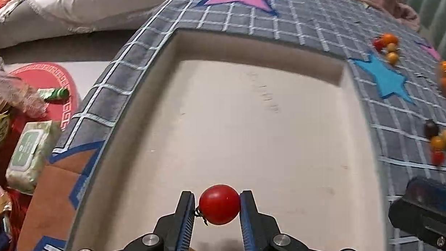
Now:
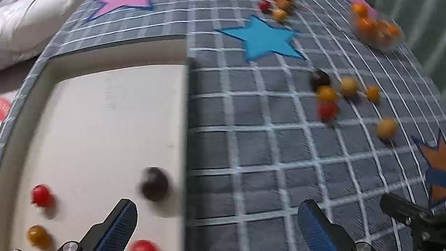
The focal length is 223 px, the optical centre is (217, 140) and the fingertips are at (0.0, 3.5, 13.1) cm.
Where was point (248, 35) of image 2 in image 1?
[374, 71]
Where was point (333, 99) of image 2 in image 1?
[441, 148]
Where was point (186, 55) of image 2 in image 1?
[341, 77]
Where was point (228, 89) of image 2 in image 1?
[377, 121]
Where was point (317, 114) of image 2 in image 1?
[430, 158]
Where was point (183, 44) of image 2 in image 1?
[340, 66]
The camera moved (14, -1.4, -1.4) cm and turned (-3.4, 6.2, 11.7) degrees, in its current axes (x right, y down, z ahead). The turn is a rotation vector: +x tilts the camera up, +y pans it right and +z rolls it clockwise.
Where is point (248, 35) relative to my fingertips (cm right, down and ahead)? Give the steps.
Same point in image 1: (374, 71)
Lens distortion: too large to triangulate
Depth ≈ 29.9 cm
Right of the camera ≈ 4.5 cm
Down from the camera ≈ -15.2 cm
Offset = (right, down, depth) - fingertips = (4.5, -15.2, 29.9) - (0.0, 3.5, 13.1) = (4.5, -18.7, 16.8) cm
Would the fingertips close on that exact spot? no
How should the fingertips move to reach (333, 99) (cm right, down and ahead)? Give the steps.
Same point in image 1: (441, 148)
Lens distortion: too large to triangulate
Depth ≈ 22.1 cm
Right of the camera ≈ 12.9 cm
Down from the camera ≈ -4.5 cm
Offset = (right, down, depth) - fingertips = (12.9, -4.5, 22.1) - (0.0, 3.5, 13.1) = (12.9, -8.0, 9.0) cm
Would the fingertips close on that exact spot? no
